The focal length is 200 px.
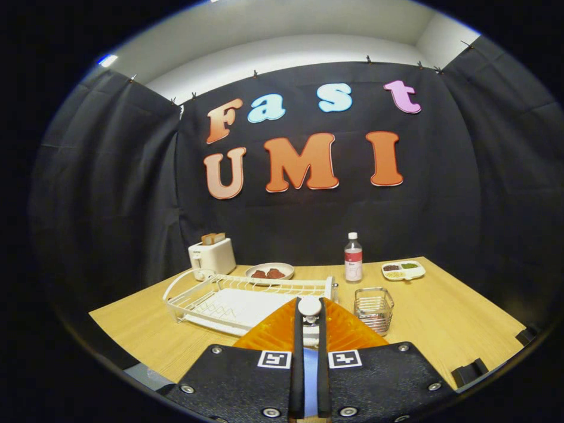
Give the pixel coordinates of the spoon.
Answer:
[310, 310]

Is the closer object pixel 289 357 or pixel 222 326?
pixel 289 357

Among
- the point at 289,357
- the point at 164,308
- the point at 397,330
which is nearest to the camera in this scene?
the point at 289,357

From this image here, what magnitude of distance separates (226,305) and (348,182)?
726 millimetres

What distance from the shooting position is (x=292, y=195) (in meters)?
0.899

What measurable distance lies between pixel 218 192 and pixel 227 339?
0.853 meters

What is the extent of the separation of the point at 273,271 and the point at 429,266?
0.614 metres

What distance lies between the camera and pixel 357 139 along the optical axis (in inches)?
31.83

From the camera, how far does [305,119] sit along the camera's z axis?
0.885 metres

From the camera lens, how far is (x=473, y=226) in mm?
621

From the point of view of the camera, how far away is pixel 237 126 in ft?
3.281

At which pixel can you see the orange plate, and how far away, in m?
(270,330), 0.089 m

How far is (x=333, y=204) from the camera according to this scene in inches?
33.15

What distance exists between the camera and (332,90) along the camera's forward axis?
2.781 ft

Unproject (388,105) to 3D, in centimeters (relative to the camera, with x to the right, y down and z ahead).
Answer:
(52.3, -64.3, 75.9)

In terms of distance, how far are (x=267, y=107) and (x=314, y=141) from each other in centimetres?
38.6

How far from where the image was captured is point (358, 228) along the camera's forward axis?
811mm

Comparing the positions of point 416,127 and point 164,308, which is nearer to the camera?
point 164,308

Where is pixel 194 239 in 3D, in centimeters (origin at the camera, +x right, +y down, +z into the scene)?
(-52.7, 18.4, 108.3)
